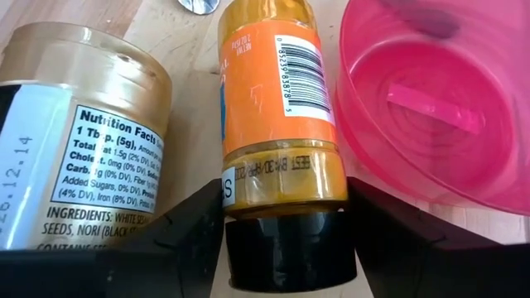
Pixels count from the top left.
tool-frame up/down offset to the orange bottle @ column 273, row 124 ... up 3.1 cm
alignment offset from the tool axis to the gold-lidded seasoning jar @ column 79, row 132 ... left 6.5 cm; up 3.2 cm
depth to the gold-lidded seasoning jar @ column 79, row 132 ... 8.0 cm
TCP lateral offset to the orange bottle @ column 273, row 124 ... left 0.7 cm
